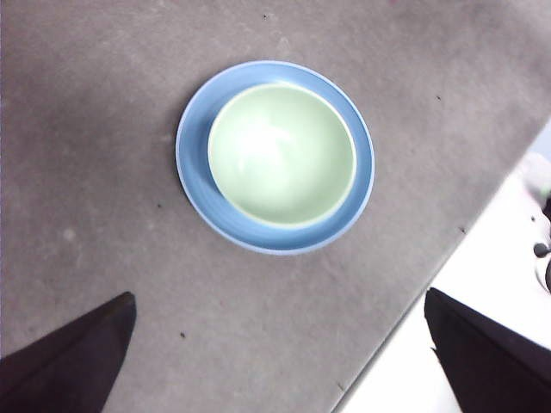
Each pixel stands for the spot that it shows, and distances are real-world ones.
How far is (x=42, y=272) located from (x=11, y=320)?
4.5 centimetres

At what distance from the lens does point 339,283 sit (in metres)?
0.401

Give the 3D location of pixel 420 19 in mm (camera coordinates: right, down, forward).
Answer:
(173, -235, 491)

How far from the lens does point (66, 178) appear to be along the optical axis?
36.2cm

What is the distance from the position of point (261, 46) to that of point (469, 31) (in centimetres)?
27.7

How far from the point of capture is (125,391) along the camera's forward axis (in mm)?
337

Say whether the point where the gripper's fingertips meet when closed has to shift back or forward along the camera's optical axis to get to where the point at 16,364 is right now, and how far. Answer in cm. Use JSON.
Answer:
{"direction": "back", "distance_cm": 4.2}

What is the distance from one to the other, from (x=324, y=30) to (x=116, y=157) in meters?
0.273

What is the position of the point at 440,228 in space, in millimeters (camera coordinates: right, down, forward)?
(177, 24, 440)

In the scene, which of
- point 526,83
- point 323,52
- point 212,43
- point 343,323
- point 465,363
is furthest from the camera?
point 526,83

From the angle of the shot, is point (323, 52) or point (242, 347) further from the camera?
point (323, 52)

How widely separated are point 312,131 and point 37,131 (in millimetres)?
260

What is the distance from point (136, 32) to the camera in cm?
40.5

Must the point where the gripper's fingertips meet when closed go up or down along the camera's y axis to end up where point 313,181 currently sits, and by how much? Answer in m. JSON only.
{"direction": "up", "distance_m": 0.056}

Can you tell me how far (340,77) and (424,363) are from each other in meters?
0.325

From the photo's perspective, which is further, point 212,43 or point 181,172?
point 212,43

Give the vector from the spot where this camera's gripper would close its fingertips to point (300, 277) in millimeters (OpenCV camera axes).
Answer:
(17, 41, 270)

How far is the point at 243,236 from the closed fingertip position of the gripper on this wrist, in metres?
0.255

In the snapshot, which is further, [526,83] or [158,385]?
[526,83]

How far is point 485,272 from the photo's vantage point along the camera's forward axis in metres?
0.440

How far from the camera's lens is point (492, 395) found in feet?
0.292

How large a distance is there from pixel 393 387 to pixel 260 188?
0.240 metres

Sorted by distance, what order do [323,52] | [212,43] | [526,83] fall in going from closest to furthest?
1. [212,43]
2. [323,52]
3. [526,83]

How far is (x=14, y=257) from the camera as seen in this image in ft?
1.112

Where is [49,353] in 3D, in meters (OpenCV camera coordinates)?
(-0.051, 0.032, 0.086)

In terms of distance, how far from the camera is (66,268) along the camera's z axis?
0.346 metres

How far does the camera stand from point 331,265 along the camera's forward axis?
40.4cm
